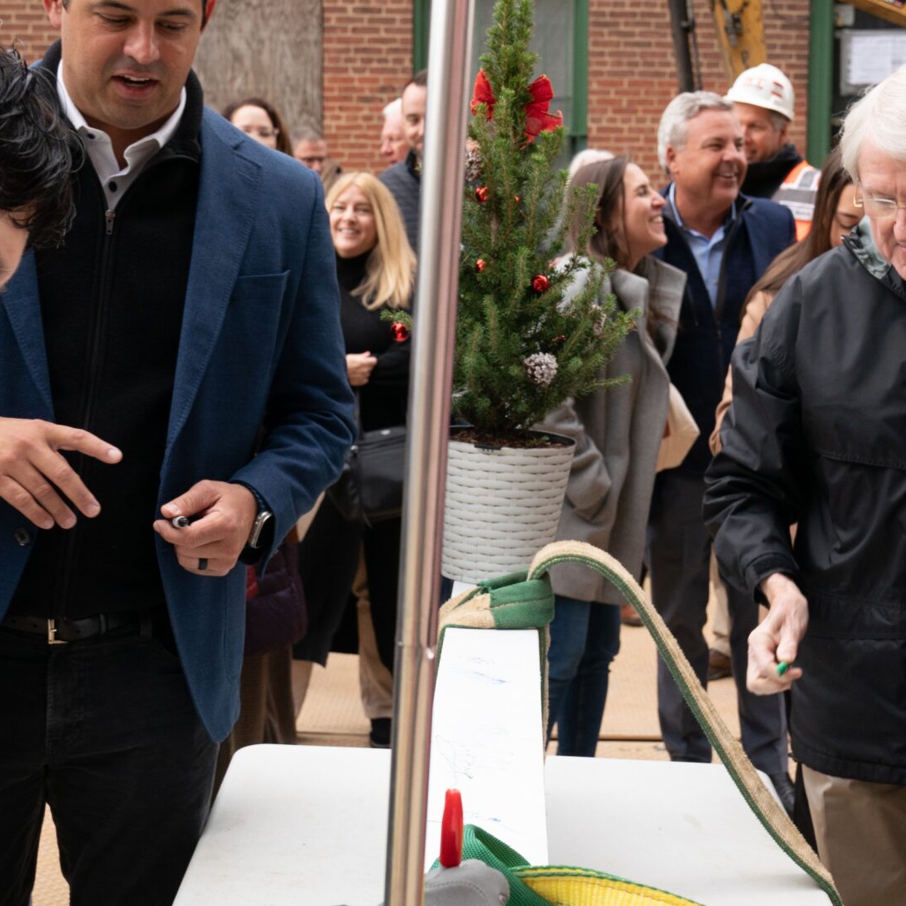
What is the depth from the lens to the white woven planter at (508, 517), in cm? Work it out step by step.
Edge pixels: (464, 431), (464, 583)
Real size across the view ≈ 31.2 cm
Apparent size = 583 - 431 = 152 px
Focal length ≈ 1680 px
Depth = focal length * real size / apparent size = 1680 * 31.2 / 152 = 344.8 cm
